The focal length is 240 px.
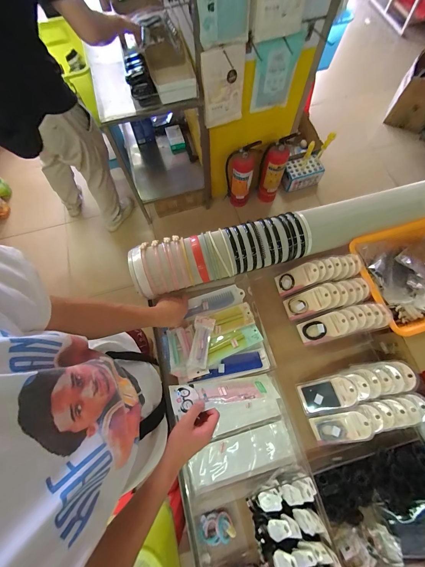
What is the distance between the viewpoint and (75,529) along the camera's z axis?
8.53 inches

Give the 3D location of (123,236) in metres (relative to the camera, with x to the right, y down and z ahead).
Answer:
(-0.727, -0.378, 1.972)

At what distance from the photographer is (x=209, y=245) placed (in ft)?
2.297

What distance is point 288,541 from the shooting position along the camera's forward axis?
1.846ft

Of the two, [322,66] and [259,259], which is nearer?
[259,259]

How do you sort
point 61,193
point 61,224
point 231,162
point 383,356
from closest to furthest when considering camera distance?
point 383,356, point 231,162, point 61,193, point 61,224

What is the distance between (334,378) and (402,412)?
0.166 metres

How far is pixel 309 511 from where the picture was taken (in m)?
0.561

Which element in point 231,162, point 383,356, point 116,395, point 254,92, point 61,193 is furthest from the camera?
point 61,193

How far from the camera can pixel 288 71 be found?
1183 millimetres

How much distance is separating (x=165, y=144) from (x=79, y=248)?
1142 millimetres

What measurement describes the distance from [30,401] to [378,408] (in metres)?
0.732

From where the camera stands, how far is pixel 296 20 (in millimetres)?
961

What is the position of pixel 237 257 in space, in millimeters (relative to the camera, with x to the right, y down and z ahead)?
(72, -76, 700)

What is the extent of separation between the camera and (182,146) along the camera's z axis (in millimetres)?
1871

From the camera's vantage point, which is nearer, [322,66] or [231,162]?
[231,162]

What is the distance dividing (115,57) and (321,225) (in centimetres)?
143.6

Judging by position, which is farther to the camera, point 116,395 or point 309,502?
point 309,502

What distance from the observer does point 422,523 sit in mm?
557

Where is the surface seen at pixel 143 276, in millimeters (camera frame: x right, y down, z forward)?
(-191, -18, 666)

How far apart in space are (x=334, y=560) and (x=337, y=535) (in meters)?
0.052

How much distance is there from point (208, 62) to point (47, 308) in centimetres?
122.6

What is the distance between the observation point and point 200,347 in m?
0.692
